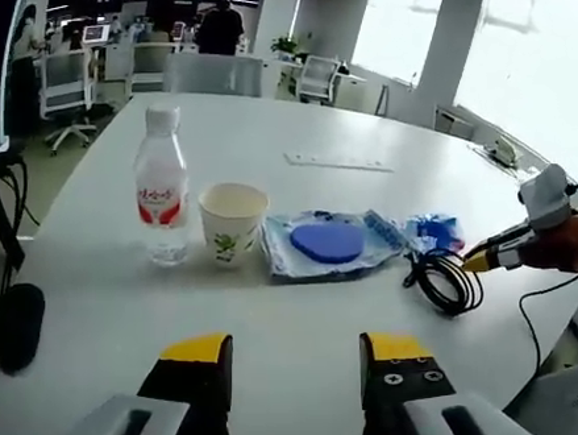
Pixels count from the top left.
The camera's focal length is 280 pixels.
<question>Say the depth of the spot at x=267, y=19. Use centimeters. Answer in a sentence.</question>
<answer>The camera is 466.4 cm from the spot at x=267, y=19.</answer>
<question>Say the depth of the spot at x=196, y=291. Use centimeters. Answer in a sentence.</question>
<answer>The camera is 27.8 cm from the spot at x=196, y=291.</answer>
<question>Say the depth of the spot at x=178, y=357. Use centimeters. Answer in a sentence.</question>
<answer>The camera is 8.6 cm from the spot at x=178, y=357.</answer>
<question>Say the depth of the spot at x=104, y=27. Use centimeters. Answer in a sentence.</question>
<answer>The camera is 205.6 cm from the spot at x=104, y=27.</answer>
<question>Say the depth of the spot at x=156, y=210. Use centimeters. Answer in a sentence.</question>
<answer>The camera is 24.5 cm from the spot at x=156, y=210.</answer>
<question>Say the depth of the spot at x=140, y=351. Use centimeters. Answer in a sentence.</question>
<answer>The camera is 20.6 cm from the spot at x=140, y=351.</answer>
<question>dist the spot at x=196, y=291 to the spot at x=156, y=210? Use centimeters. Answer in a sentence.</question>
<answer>It's about 9.6 cm.</answer>
